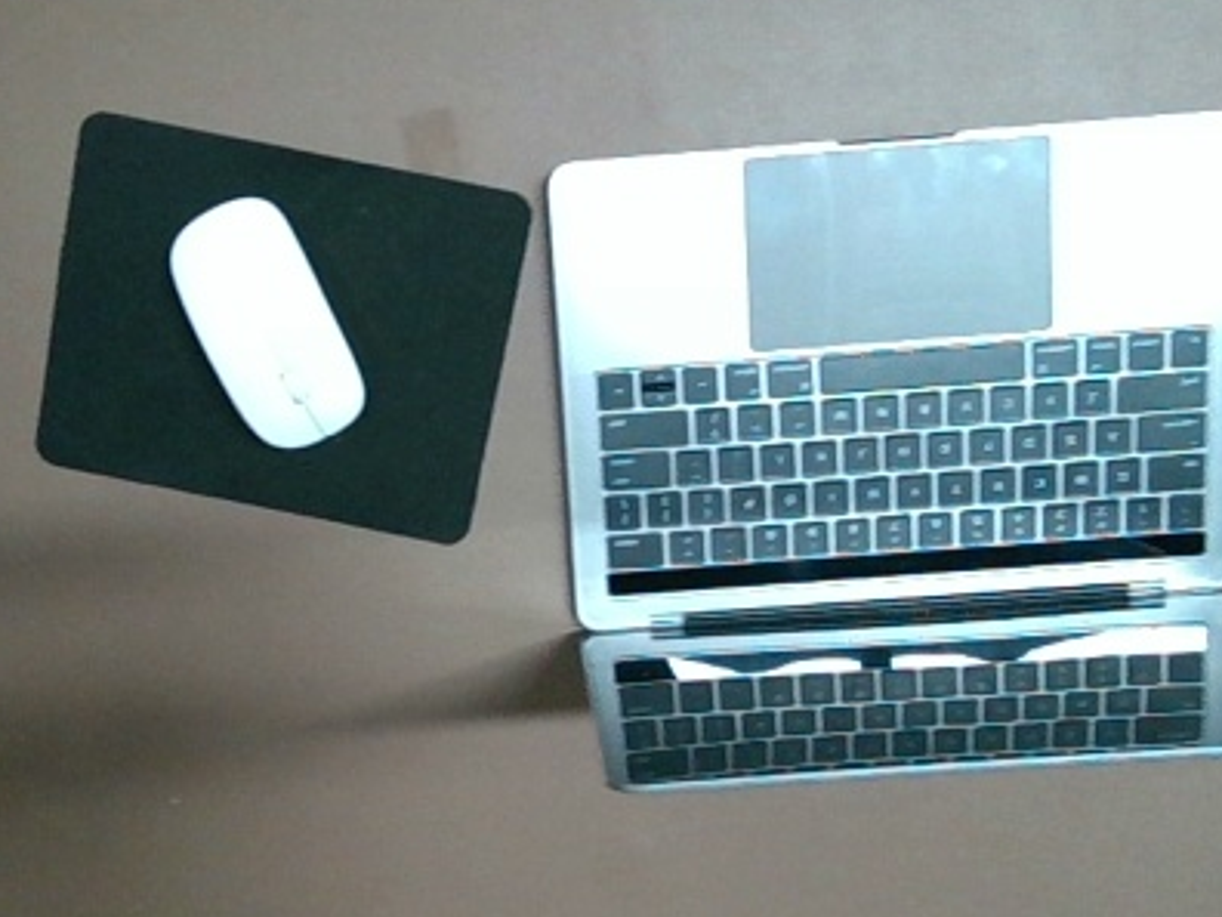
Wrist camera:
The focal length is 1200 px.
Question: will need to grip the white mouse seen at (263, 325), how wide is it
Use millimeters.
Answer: 55 mm or so.

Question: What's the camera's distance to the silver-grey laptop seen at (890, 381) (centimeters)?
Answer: Somewhere near 53.1 cm.

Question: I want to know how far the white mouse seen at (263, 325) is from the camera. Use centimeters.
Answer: Maybe 51.8 cm.

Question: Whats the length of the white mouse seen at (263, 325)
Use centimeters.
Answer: About 11.1 cm, I think.

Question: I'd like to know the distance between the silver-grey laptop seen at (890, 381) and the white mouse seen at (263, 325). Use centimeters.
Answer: Around 27.7 cm, point to point.

